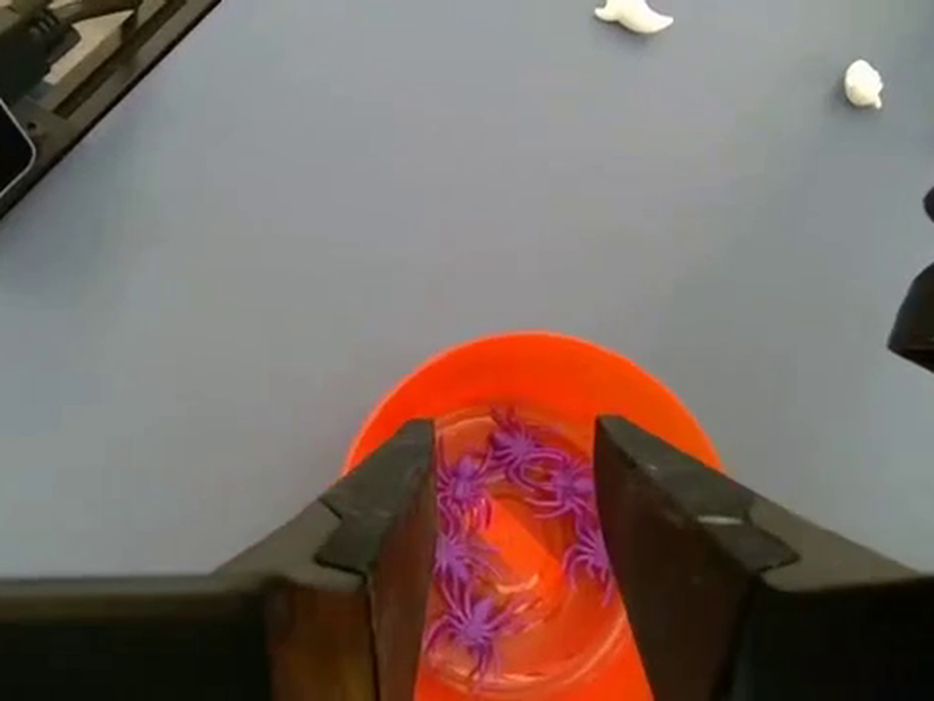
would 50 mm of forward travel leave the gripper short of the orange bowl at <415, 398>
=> yep
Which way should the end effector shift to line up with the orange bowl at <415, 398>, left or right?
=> left
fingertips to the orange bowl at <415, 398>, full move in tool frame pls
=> 21 mm to the left / 23 mm down / 76 mm forward
